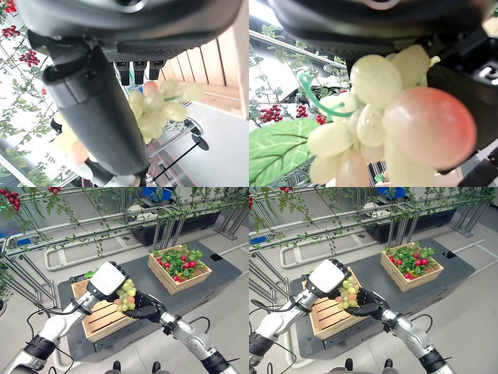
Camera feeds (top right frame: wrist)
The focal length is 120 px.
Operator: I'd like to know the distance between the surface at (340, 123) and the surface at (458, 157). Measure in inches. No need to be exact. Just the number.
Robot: 3
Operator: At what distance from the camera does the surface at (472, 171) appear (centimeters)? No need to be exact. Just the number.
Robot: 10
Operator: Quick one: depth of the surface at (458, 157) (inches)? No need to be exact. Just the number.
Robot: 2
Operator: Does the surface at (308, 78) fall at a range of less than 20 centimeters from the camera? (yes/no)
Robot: Yes.
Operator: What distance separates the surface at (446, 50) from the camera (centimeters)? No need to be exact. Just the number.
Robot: 6
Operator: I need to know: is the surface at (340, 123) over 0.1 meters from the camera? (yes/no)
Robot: No.
